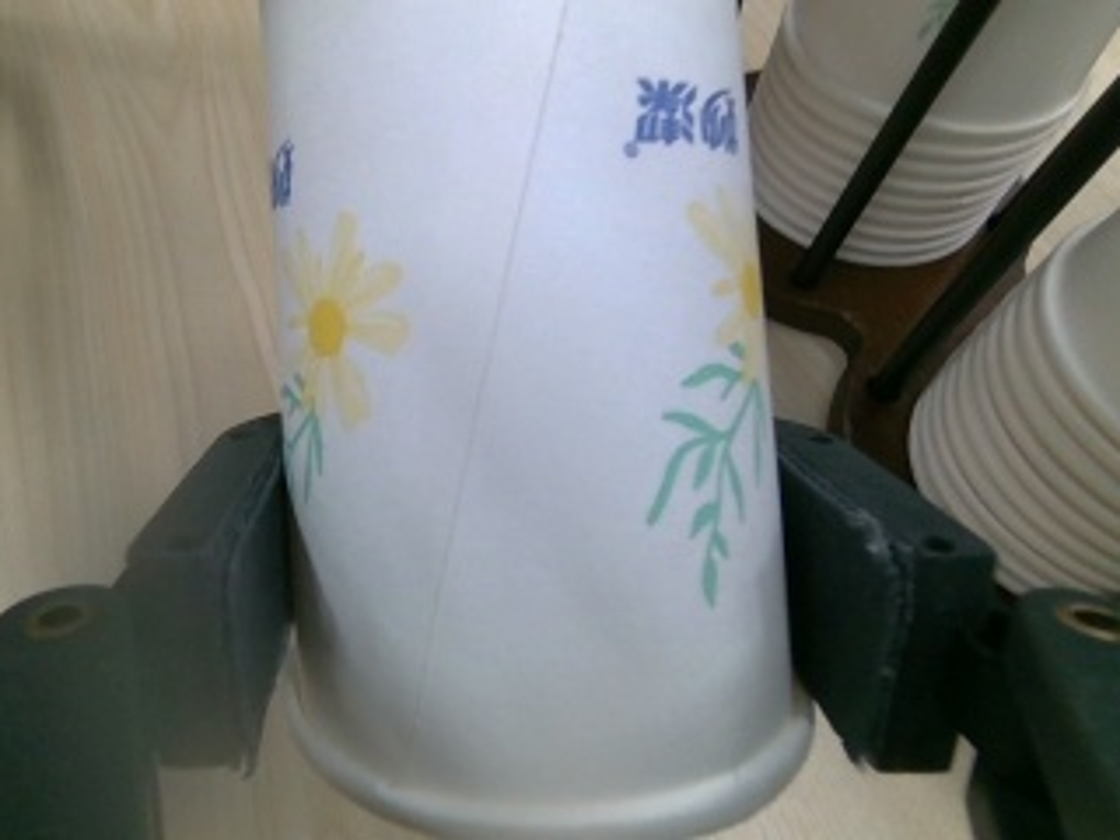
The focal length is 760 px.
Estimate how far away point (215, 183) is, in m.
0.247
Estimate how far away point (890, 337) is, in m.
0.197
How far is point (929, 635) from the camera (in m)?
0.060
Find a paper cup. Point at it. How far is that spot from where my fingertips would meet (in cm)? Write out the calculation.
Where the fingertips would meet: pixel (513, 463), depth ~ 11.2 cm
Paper cup: pixel (544, 687), depth ~ 5.8 cm
Forward = object depth - fingertip depth = 5.8 - 11.2 = -5.4 cm
Right of the fingertips ~ -0.2 cm
Down from the fingertips ~ 1.4 cm
Distance = sqrt(forward**2 + right**2 + down**2) = sqrt((-5.4)**2 + (-0.2)**2 + 1.4**2) = 5.6 cm
